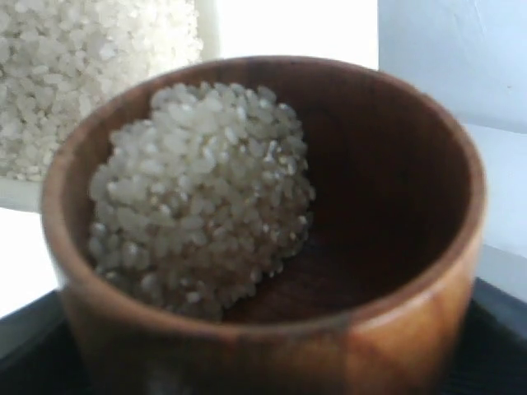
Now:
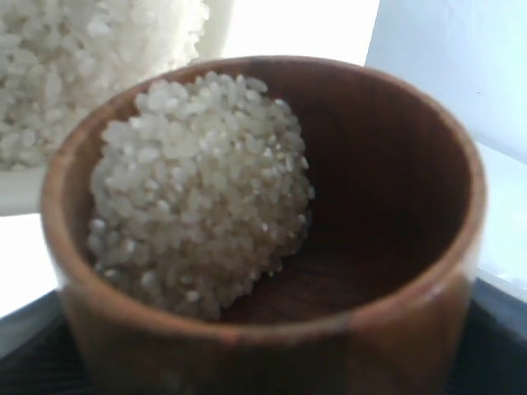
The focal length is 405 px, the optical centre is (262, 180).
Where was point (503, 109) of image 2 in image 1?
out of view
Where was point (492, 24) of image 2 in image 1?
[502, 21]
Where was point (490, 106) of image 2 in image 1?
[525, 98]
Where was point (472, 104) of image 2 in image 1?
[506, 100]
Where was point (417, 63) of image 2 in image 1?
[440, 76]
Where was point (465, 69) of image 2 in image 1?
[489, 69]
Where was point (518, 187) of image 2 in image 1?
out of view
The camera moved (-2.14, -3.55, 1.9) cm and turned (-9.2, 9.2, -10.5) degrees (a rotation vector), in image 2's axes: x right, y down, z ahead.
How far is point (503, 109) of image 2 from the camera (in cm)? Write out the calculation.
Same point in image 1: out of view, so can't triangulate
Depth by eye ≈ 47.3 cm
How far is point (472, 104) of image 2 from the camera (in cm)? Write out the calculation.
Same point in image 1: (506, 100)
Lens distortion: small
With the camera's turn undone = (506, 100) rotated by (9.2, -9.2, 10.5) degrees = (447, 78)
Disparity in y = 78 − 104 = -26 px
Pixels from centre = 78 − 180 = -102 px
Depth = (focal length × move down − pixels from centre × move ahead) / disparity = (405 × (-3.55) − (-102) × 1.9) / (-26) = (-1437.75 − (-193.8)) / (-26) = -1243.95 / (-26) = 47.8 cm
